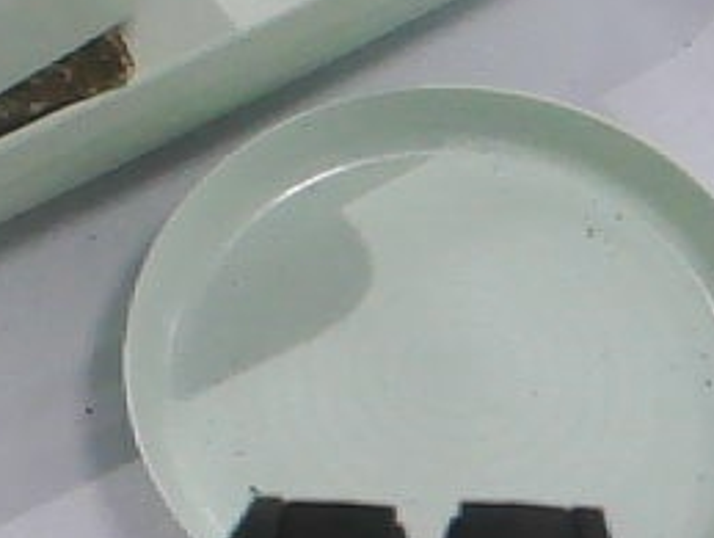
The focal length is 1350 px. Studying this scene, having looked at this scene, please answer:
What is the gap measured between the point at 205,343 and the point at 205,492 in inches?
1.85

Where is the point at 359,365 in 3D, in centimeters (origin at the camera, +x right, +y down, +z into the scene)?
(0.1, 2.8, 38.8)

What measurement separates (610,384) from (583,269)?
4.0 centimetres

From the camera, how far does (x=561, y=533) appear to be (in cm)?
10.8

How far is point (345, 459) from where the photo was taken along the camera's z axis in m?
0.371

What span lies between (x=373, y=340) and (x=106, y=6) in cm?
12.0

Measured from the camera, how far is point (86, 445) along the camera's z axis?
37.8 centimetres

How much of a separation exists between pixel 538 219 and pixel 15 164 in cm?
15.6

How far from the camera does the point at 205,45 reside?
38.2 centimetres

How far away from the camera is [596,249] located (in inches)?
16.21

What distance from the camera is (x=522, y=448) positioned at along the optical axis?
14.70 inches

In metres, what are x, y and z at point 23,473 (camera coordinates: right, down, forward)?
(-0.090, 0.056, 0.373)

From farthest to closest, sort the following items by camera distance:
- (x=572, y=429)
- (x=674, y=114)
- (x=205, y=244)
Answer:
(x=674, y=114), (x=205, y=244), (x=572, y=429)

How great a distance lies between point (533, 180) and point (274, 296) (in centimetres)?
9.2

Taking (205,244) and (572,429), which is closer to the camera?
(572,429)

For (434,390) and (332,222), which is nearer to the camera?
(434,390)

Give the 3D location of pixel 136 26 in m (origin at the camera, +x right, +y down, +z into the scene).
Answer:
(-0.062, -0.068, 0.385)

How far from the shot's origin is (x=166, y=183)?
428 millimetres

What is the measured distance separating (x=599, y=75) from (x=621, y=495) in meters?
0.160

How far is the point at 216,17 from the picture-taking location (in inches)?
15.25

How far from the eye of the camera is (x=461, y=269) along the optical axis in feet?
1.337

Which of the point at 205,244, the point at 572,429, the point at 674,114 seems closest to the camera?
the point at 572,429

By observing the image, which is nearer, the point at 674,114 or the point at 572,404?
the point at 572,404
